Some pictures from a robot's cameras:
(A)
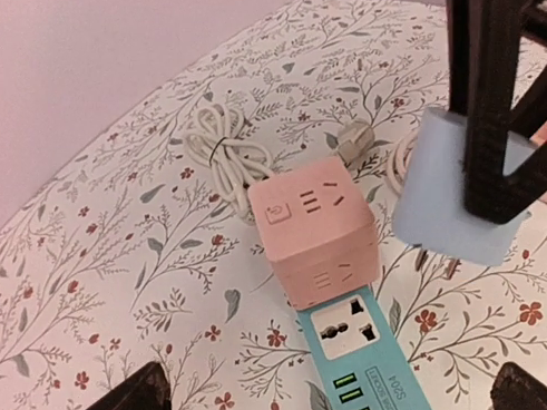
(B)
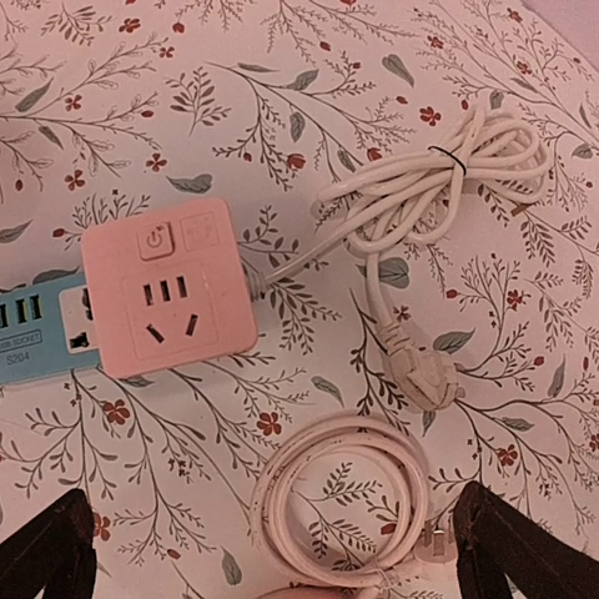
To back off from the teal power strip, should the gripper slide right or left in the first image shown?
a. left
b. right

a

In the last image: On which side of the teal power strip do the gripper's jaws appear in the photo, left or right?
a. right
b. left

a

